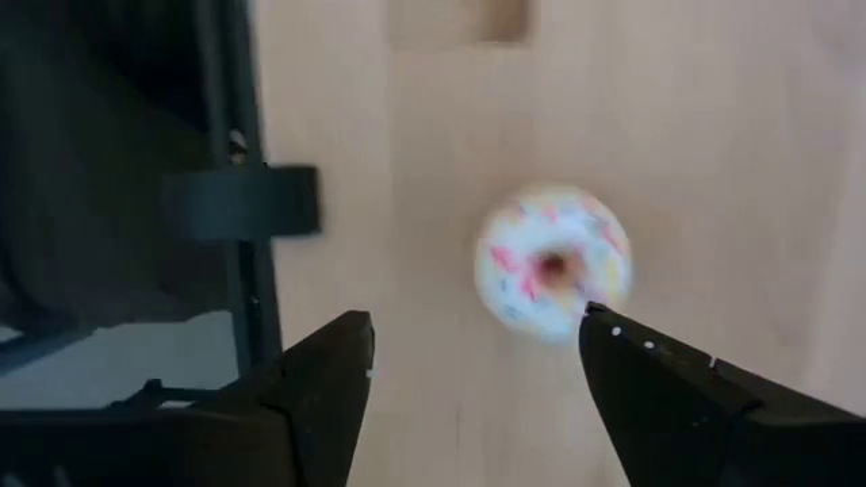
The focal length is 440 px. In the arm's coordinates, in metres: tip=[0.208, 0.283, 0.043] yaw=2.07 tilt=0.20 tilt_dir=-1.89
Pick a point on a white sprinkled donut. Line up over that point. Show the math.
White sprinkled donut: at (552, 261)
Spot straight below the gripper: (482, 284)
Error right in the picture: about 0.021 m
Error up in the picture: about 0.007 m
Picture right, in the arm's axes = (cos(yaw), sin(yaw)) = (cos(2.07), sin(2.07)) = (-0.479, 0.878)
Picture up, in the arm's axes = (-sin(yaw), cos(yaw)) = (-0.878, -0.479)
Move = error right * picture right + error up * picture up = 0.021 * (-0.479, 0.878) + 0.007 * (-0.878, -0.479) = (-0.016, 0.015) m
Target = tip + move = (0.208, 0.283) + (-0.016, 0.015) = (0.192, 0.298) m
Length of the move = sqrt((-0.016)^2 + 0.015^2) = 0.022 m
Already lined up (within 0.02 m)? 0.022 >= 0.02, so no
